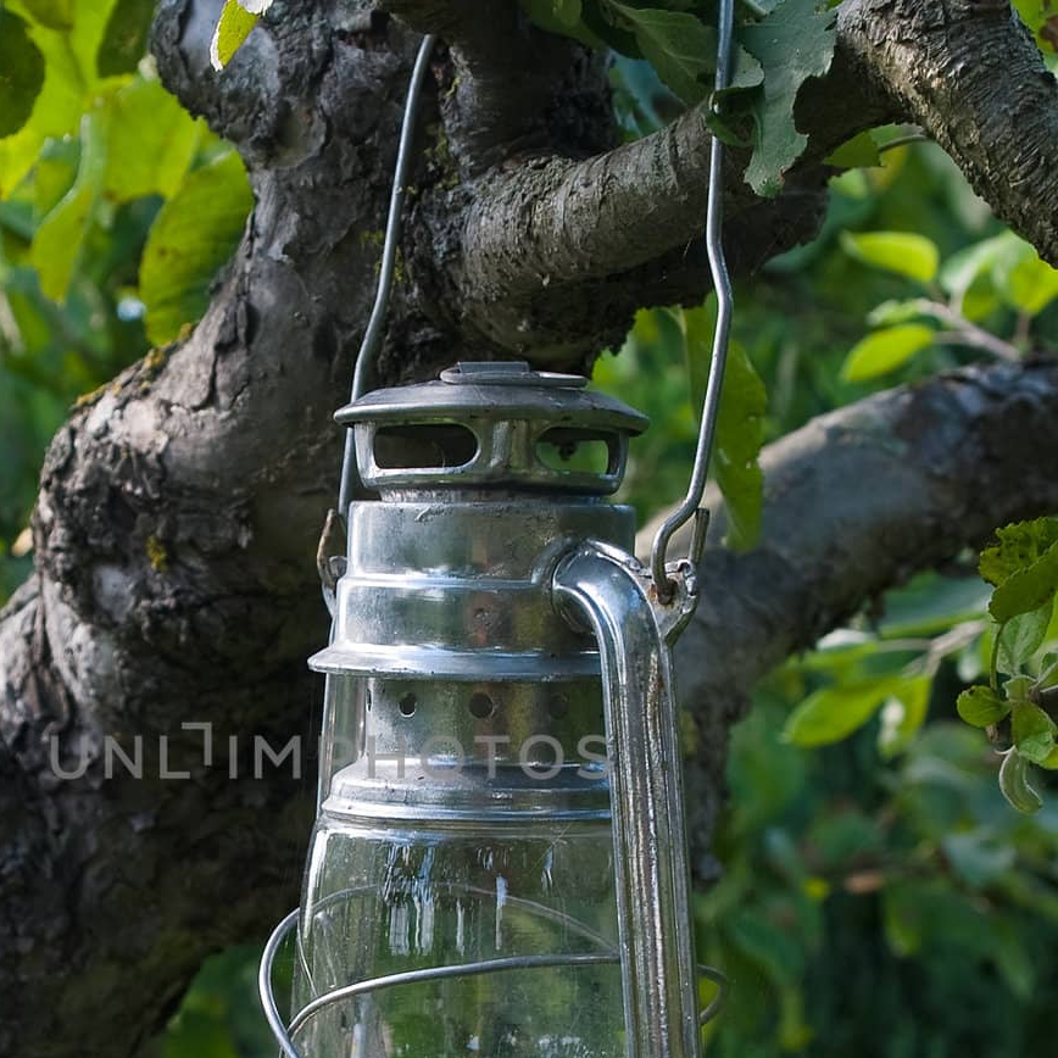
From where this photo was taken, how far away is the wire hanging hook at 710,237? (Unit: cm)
62.3 centimeters
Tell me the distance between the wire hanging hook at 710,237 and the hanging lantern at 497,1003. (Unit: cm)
19.5 centimeters
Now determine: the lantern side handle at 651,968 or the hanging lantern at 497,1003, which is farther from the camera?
the hanging lantern
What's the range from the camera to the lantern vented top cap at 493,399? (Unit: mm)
659 millimeters
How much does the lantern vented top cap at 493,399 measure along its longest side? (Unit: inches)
2.6 inches
